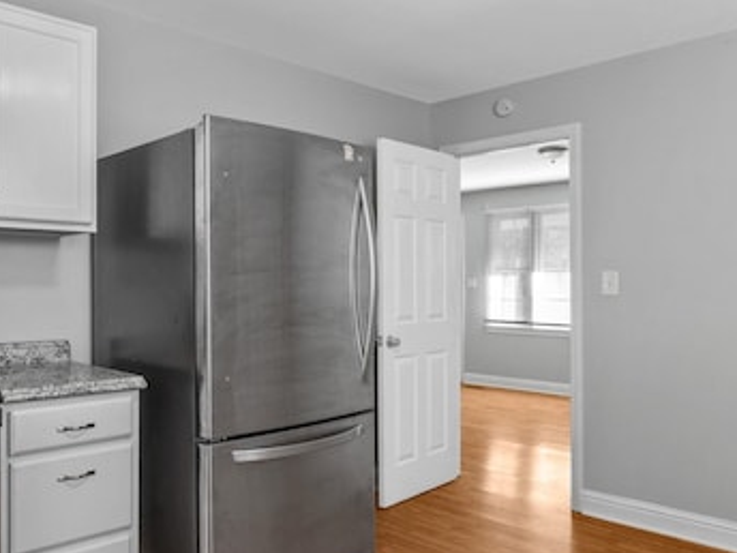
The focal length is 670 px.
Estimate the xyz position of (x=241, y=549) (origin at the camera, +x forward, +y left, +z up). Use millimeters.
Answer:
(2259, 446, -940)

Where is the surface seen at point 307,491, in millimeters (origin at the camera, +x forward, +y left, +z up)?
(2485, 239, -803)

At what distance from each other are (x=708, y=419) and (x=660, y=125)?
4.88 feet

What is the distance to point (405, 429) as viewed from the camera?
3.88m

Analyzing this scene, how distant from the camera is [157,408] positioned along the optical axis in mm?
2357

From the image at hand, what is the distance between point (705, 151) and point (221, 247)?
2.58 m

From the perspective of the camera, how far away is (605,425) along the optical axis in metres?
3.85

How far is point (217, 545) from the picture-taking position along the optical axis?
7.22 feet

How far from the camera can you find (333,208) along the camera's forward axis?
2.59 meters

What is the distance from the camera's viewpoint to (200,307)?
2173 mm

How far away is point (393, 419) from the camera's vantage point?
12.4 ft

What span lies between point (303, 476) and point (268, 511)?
0.19 m

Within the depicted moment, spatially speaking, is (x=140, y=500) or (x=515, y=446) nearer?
(x=140, y=500)

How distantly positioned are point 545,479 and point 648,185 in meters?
1.93

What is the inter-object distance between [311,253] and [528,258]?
5.91m

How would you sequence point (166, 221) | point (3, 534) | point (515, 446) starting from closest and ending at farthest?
point (3, 534), point (166, 221), point (515, 446)

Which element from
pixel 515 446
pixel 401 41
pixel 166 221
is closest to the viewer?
pixel 166 221

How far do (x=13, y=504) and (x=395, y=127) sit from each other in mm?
3262

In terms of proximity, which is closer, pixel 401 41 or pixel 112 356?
pixel 112 356

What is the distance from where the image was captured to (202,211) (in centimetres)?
217

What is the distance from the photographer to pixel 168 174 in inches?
90.4

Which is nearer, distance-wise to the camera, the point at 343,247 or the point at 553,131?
the point at 343,247

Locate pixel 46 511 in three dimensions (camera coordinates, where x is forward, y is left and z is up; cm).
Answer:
(197, 101, -74)
